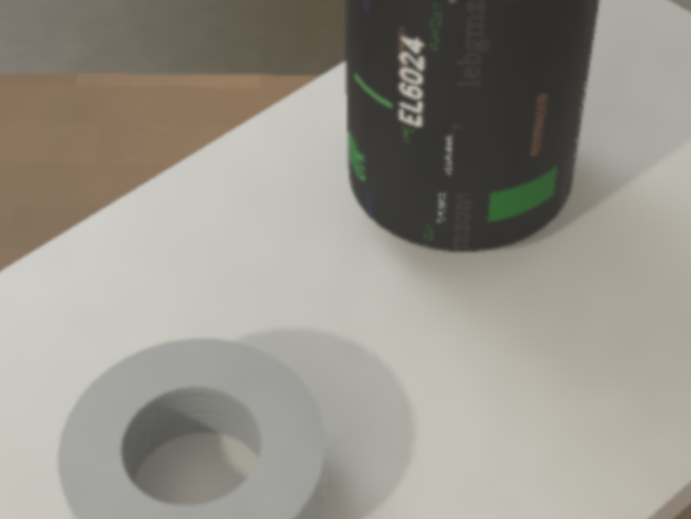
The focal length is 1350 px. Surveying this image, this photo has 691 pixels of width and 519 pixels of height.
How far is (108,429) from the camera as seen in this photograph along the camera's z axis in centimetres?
30.6

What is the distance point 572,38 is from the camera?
31.5 centimetres

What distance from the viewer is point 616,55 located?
416mm

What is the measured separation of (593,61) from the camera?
1.360ft

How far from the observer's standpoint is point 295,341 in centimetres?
34.6
